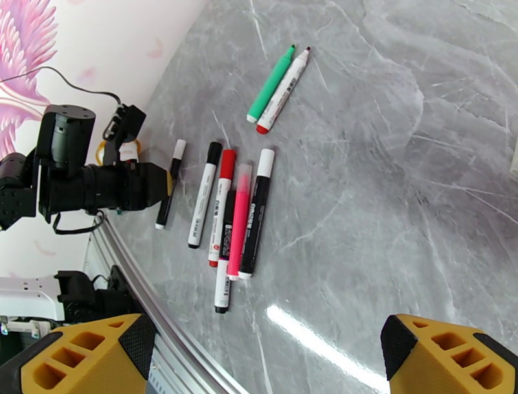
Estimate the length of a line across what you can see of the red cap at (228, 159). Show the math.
Physical size ≈ 3.7 cm
Edges: (226, 178), (230, 149)
Size in pixels = √((230 - 226)² + (178 - 149)²) = 29 px
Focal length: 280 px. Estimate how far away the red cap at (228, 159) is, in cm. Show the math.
Distance from the camera = focal length × physical size / size in pixels = 280 × 3.7 / 29 = 35.7 cm
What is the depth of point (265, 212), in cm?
30.5
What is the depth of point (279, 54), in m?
0.347
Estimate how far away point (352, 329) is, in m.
0.220
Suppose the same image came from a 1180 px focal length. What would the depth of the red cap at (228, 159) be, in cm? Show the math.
Distance from the camera = focal length × physical size / size in pixels = 1180 × 3.7 / 29 = 150.6 cm
